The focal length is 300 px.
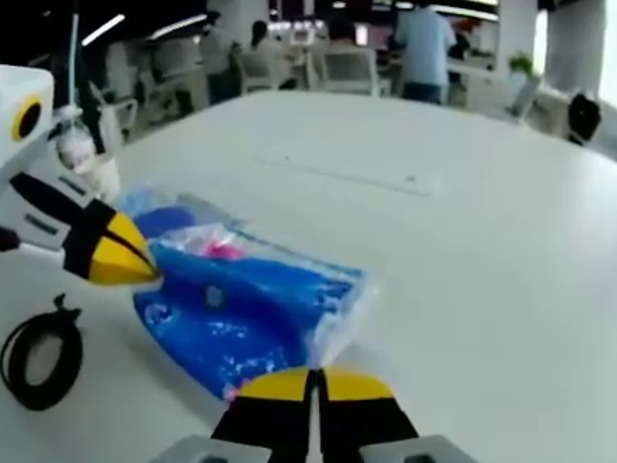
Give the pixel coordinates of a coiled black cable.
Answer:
(42, 358)

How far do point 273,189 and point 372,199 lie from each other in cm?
13.2

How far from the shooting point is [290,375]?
102mm

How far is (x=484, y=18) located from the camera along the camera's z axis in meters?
3.386

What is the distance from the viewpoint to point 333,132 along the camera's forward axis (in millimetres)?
575

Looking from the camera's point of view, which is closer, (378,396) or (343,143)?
(378,396)

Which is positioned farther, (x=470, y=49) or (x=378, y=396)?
(x=470, y=49)

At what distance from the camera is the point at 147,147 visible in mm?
624

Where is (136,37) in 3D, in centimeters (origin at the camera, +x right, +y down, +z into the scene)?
(-301.1, -342.6, 371.0)

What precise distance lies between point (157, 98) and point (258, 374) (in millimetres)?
4724

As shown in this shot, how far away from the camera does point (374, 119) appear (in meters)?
0.652

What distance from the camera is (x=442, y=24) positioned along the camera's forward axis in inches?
71.86

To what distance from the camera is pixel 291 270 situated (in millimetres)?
174

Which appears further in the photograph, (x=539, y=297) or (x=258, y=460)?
(x=539, y=297)

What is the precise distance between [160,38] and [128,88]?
108.5 cm

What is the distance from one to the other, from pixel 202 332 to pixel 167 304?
3.3 cm

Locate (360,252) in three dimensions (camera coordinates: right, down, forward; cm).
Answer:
(5.0, 2.0, 28.3)

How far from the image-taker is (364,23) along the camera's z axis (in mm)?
2612
